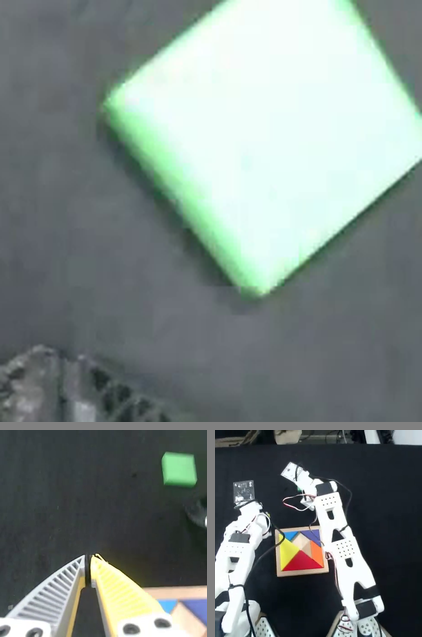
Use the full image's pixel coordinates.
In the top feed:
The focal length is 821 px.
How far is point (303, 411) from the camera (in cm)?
13.7
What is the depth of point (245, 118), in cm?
12.3
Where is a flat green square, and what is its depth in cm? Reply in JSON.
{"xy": [272, 115], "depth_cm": 12.4}
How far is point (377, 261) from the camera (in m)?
0.137
